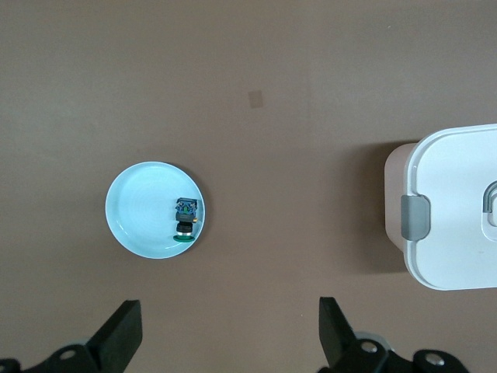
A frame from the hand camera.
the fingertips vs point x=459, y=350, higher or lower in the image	higher
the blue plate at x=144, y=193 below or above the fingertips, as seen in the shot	above
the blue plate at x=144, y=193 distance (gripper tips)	0.45 m
